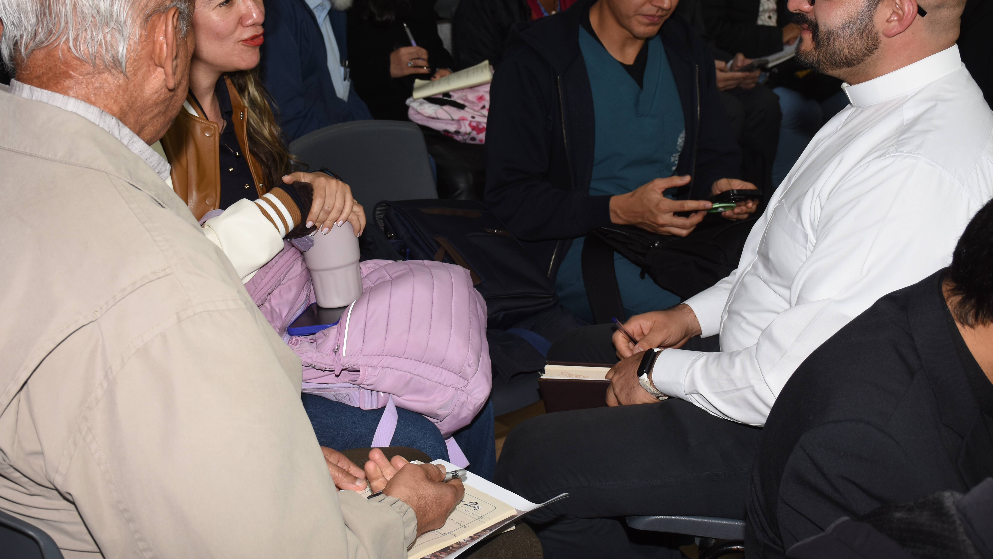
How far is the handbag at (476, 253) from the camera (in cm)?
250.0
